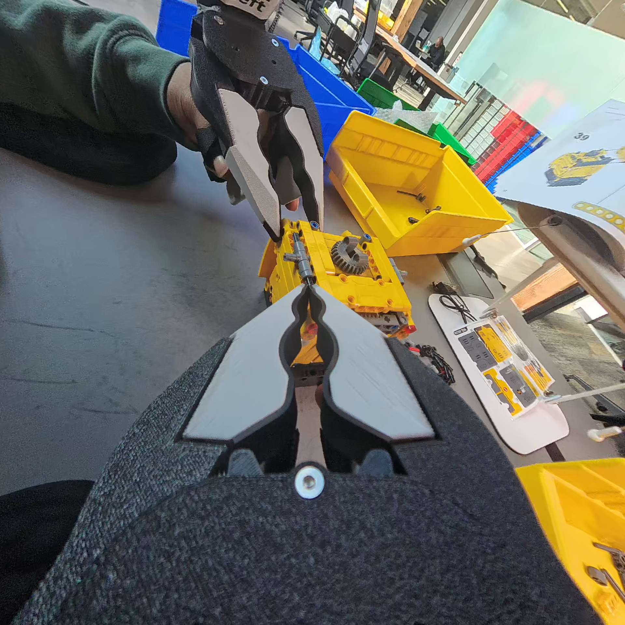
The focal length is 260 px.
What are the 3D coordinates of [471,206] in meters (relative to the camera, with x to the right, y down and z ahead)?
(0.319, -0.213, 0.526)

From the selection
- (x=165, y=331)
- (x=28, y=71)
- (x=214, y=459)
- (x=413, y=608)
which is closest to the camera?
(x=413, y=608)

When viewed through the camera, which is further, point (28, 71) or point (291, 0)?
point (291, 0)

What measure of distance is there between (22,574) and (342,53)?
2.97 metres

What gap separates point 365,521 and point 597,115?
472mm

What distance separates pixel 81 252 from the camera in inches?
8.28

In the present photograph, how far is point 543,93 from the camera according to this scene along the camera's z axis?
3.60 metres

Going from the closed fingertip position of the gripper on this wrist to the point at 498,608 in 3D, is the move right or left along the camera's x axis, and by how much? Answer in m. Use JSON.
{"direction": "right", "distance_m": 0.027}

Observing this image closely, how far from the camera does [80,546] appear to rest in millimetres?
46

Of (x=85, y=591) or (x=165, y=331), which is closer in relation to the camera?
(x=85, y=591)

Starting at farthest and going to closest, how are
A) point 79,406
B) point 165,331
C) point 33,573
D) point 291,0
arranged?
point 291,0
point 165,331
point 79,406
point 33,573

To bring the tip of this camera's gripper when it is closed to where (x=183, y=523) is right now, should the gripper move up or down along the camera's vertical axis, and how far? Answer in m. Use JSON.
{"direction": "down", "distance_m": 0.051}

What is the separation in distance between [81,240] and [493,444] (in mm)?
293

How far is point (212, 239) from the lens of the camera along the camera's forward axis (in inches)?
10.98

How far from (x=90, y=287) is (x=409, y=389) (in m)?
0.24

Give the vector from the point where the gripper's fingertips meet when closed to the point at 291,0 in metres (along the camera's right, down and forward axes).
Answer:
(-0.335, -4.879, 3.964)

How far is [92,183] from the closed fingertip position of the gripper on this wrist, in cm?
25.7

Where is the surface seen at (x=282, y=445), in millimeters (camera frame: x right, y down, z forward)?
(-9, 38, 76)

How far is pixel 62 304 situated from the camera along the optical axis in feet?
0.60

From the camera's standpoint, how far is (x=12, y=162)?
228 millimetres

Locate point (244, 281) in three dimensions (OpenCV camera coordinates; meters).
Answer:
(-0.069, -0.032, 0.267)

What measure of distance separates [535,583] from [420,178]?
679 millimetres

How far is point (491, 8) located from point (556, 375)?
7.10 metres

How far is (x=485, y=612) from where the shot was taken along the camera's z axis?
0.123 feet

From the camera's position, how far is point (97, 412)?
0.16 meters

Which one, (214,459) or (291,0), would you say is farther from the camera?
(291,0)

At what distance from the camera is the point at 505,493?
5.4 centimetres
